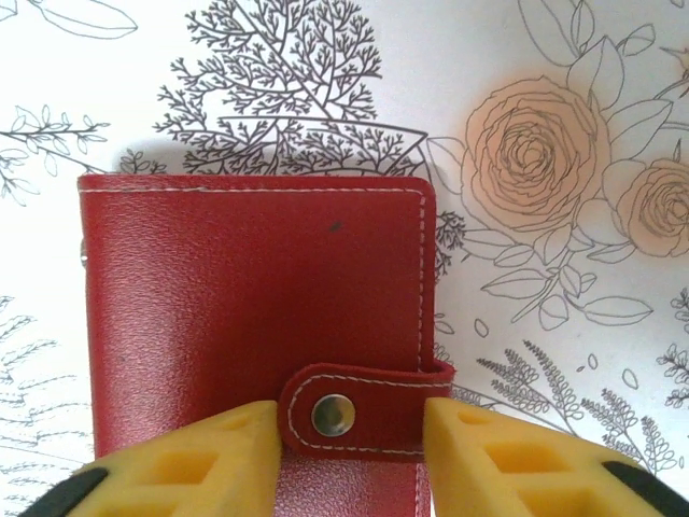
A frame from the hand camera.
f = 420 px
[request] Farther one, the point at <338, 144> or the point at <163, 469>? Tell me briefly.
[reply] The point at <338, 144> is more distant.
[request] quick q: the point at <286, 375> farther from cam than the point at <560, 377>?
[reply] No.
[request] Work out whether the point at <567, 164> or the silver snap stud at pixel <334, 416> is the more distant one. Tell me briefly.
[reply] Probably the point at <567, 164>.
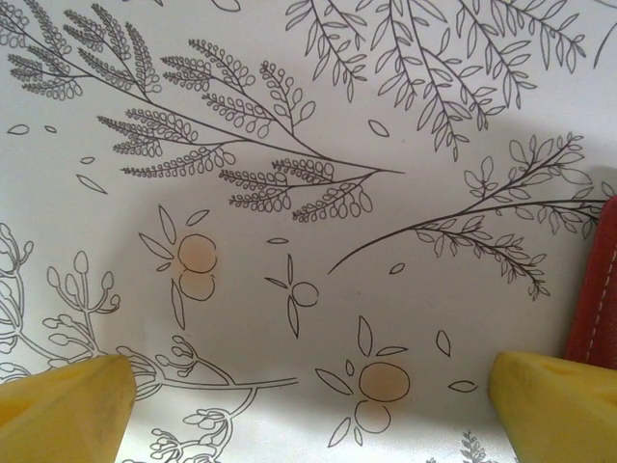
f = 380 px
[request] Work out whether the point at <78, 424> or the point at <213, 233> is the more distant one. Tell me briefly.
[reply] Probably the point at <213, 233>.
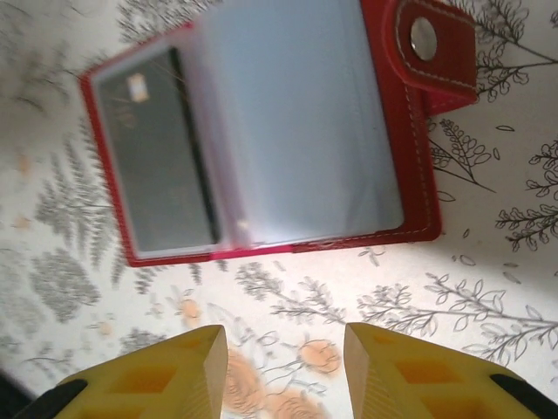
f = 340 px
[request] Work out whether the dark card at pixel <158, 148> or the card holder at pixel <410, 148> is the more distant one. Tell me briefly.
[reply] Probably the dark card.
